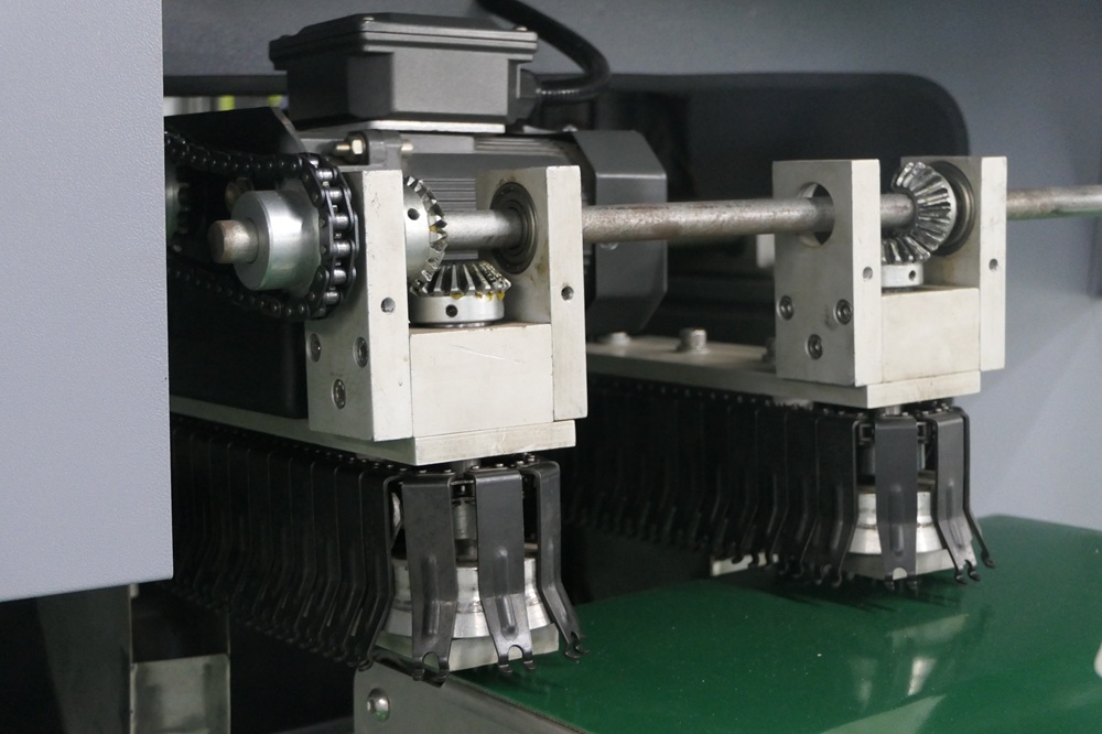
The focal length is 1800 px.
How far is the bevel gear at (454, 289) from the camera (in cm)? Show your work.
Edge pixels: (410, 293), (509, 288)
Real size ≈ 4.9 cm
Size in the image = √((509 - 410)² + (293 - 288)²) = 99 px
Distance = focal length · real size / size in the image = 1800 · 4.9 / 99 = 89.1 cm
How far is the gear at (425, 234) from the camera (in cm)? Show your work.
Edge pixels: (417, 178), (421, 292)
Real size ≈ 5.5 cm
Size in the image = √((421 - 417)² + (292 - 178)²) = 114 px
Distance = focal length · real size / size in the image = 1800 · 5.5 / 114 = 86.8 cm
